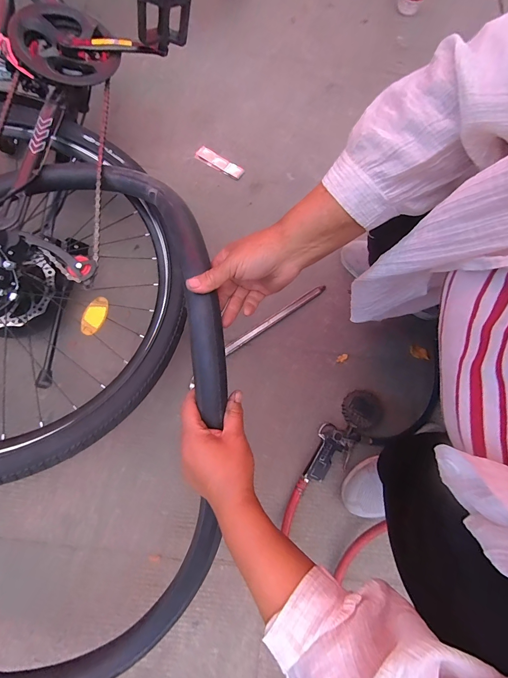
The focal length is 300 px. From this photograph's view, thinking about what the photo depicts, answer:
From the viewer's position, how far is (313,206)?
290mm

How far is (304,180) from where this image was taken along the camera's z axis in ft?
2.373

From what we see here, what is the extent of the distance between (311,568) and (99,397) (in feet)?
1.189

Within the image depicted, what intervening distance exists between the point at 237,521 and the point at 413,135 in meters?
0.369

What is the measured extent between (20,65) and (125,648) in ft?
3.058

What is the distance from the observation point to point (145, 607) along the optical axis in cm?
54.4

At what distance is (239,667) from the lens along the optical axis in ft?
1.796

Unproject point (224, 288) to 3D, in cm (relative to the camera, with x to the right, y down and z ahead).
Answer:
(-3.7, -6.4, 37.2)

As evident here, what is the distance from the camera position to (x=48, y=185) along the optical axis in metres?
0.493

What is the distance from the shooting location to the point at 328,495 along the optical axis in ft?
1.975

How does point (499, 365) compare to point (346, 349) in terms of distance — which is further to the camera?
point (346, 349)

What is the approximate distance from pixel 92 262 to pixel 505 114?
0.502 m

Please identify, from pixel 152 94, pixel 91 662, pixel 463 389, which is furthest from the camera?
pixel 152 94

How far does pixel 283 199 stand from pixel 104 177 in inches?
15.82

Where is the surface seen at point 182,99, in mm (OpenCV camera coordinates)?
(-188, -628, 741)

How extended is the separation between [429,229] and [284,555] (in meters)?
0.311

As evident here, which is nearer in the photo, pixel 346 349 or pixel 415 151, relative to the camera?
pixel 415 151

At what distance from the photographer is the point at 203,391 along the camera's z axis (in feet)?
1.150

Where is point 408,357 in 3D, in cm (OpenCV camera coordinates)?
(33.0, 3.6, 67.0)

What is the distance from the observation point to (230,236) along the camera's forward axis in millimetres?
689

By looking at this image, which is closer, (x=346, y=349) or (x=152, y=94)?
(x=346, y=349)

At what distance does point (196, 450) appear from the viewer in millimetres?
327

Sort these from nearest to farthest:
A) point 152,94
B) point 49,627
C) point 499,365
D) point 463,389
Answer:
point 499,365 < point 463,389 < point 49,627 < point 152,94
